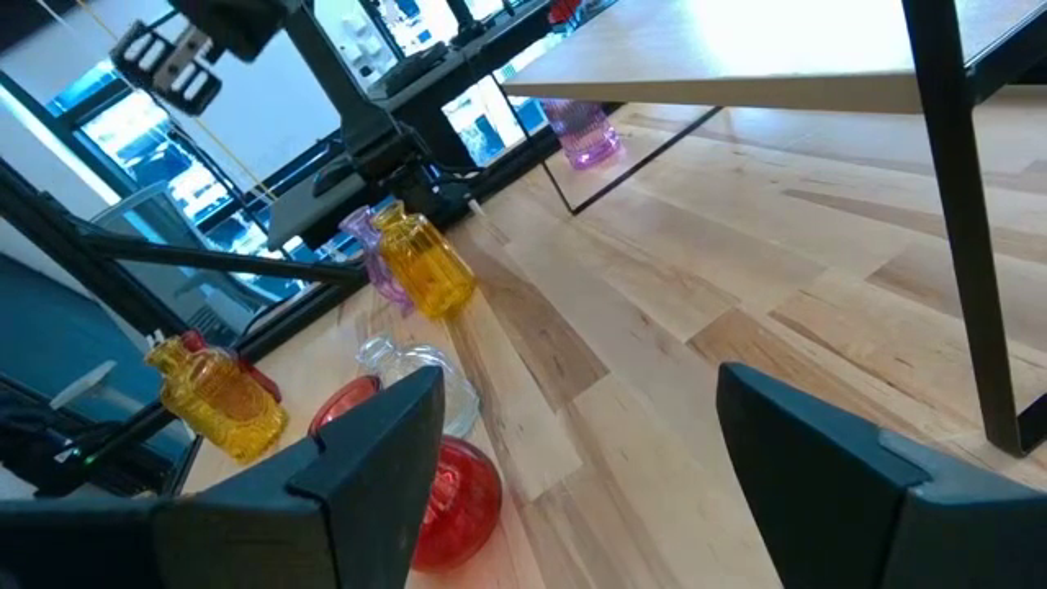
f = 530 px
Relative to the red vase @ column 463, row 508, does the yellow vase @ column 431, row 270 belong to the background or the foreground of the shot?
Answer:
the background
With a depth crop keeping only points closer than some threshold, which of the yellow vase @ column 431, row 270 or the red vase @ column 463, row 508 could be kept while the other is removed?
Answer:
the red vase
